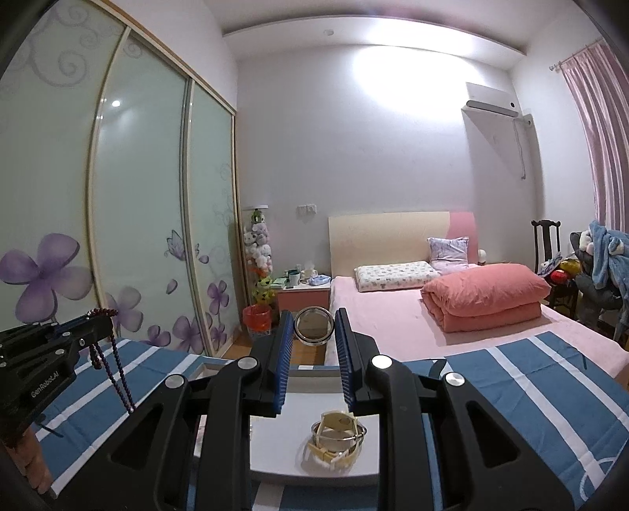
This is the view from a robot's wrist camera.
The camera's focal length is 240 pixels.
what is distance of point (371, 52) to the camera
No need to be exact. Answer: approximately 2.0 metres
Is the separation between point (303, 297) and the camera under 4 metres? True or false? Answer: true
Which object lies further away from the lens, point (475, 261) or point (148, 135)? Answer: point (475, 261)
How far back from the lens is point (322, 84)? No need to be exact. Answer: approximately 2.1 metres
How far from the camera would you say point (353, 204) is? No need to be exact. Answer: approximately 2.2 metres
